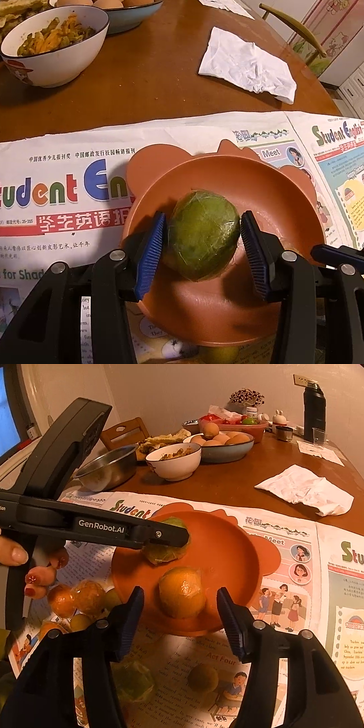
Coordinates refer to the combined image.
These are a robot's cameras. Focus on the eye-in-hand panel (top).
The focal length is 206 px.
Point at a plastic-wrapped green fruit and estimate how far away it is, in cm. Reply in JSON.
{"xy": [205, 238], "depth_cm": 10.2}
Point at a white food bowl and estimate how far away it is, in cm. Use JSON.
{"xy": [56, 45], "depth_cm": 14.4}
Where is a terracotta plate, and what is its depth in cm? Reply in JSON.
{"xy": [270, 185], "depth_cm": 16.5}
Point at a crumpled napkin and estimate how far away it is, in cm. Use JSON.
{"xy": [250, 65], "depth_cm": 28.1}
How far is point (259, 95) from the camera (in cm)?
25.6
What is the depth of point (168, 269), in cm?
12.1
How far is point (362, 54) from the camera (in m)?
1.773
